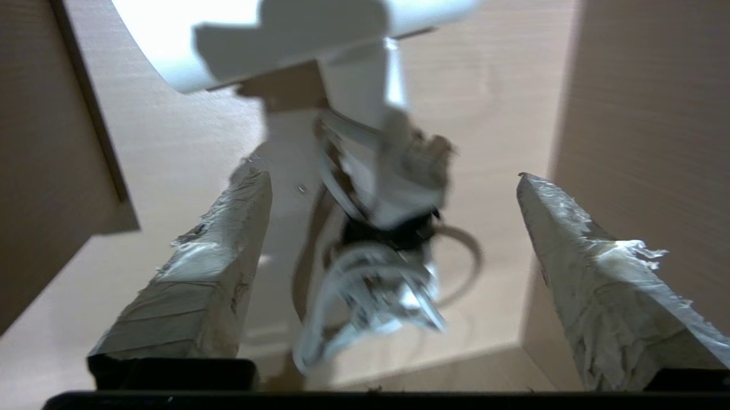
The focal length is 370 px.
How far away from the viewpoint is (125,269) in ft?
1.247

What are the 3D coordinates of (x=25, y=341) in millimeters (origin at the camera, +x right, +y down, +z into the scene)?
(-370, 151, 398)

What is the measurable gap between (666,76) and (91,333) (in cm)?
58.8

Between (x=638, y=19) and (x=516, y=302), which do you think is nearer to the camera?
(x=638, y=19)

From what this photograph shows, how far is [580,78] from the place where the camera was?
13.03 inches

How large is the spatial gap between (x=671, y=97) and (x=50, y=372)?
0.653 metres

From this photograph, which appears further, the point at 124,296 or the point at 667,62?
the point at 124,296

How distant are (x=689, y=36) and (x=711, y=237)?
0.438ft

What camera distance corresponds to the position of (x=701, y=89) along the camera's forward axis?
0.237 metres

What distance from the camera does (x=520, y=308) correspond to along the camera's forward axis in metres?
0.500

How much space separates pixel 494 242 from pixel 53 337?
514mm

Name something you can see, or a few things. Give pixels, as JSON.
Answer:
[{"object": "hair dryer", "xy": [365, 107]}]

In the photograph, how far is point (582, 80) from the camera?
328mm

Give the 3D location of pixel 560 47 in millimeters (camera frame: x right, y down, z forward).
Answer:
(194, -156, 361)

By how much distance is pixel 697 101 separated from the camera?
0.239 m

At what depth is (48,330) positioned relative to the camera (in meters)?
0.394

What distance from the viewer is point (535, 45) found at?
0.366m
